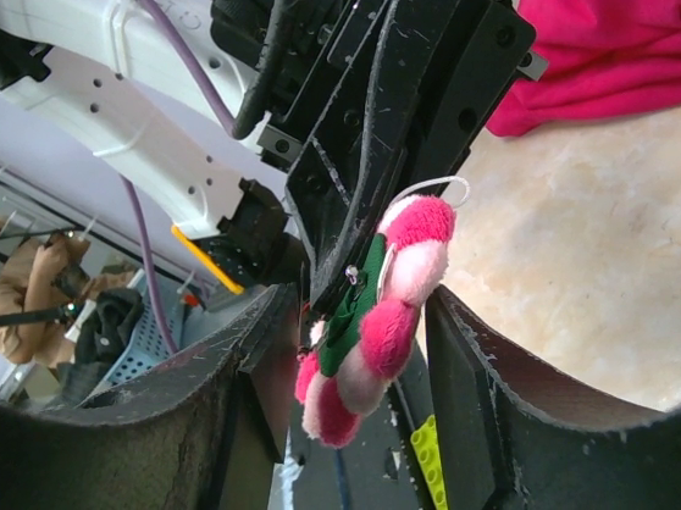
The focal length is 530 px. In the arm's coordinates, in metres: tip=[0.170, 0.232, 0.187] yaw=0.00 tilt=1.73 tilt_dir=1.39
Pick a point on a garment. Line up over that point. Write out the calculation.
Garment: at (668, 6)
Going straight down, the gripper lands at: (358, 293)
Error right in the image ≈ 0.141 m
Error up in the image ≈ 0.212 m
Image right, in the arm's axes = (cos(yaw), sin(yaw)) = (cos(0.00), sin(0.00)) = (1.000, 0.000)
Image up, in the arm's axes = (-sin(yaw), cos(yaw)) = (0.000, 1.000)
Move = error right · image right + error up · image up = 0.141 · (1.000, 0.000) + 0.212 · (0.000, 1.000) = (0.141, 0.212) m
Target = tip + move = (0.170, 0.232) + (0.141, 0.212) = (0.311, 0.444) m
Length of the move = √(0.141² + 0.212²) = 0.255 m
Lined up before moving (within 0.02 m)? 0.255 ≥ 0.02, so no
